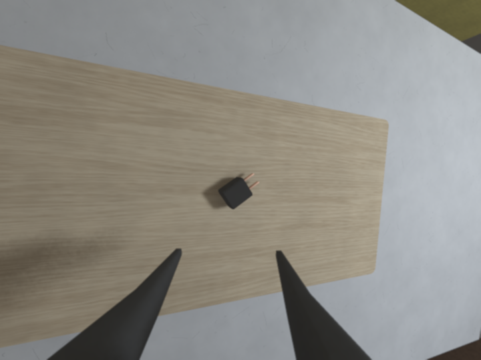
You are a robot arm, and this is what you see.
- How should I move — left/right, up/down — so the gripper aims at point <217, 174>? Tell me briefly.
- To aim the arm at point <217, 174>, jog it 0.02 metres left and 0.02 metres up.
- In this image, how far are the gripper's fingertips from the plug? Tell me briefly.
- From the fingertips, the distance to the plug comes to 0.10 metres.
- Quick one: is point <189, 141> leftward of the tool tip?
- Yes.
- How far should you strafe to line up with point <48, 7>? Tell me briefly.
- Relative to the jaws, the side-to-side position of point <48, 7> is 0.17 metres left.
